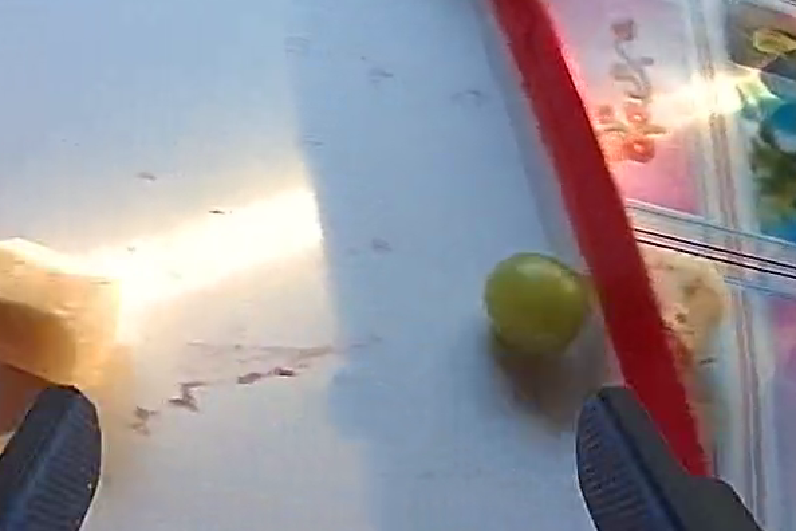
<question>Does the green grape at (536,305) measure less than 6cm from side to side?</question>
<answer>Yep</answer>
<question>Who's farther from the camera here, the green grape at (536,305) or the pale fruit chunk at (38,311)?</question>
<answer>The green grape</answer>
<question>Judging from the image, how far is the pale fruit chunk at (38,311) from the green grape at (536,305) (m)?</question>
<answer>0.108m</answer>
